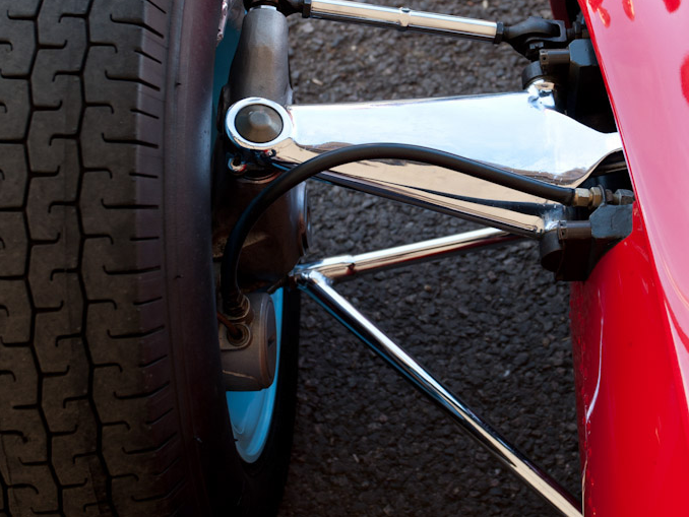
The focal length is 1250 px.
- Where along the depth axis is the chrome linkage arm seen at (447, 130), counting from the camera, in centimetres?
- It's roughly 99.0 cm from the lens.
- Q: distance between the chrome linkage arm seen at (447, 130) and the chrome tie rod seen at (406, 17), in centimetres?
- About 19.2 cm, straight-line.
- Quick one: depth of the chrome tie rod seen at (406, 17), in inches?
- Estimated at 45.1 in.
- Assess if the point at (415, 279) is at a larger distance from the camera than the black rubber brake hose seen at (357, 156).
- Yes
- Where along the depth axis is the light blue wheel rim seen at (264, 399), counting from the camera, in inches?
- 43.7 in from the camera.
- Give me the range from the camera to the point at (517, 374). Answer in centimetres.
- 126.8 cm from the camera.
